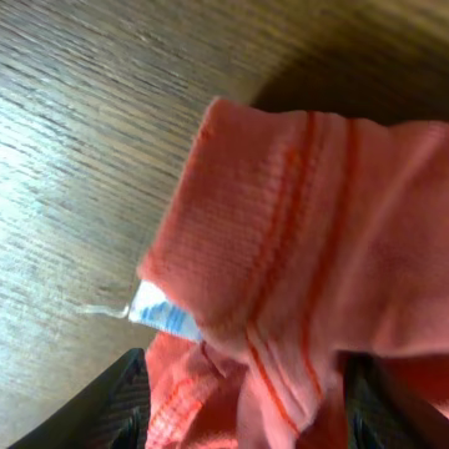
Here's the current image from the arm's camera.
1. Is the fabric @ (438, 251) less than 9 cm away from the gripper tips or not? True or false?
True.
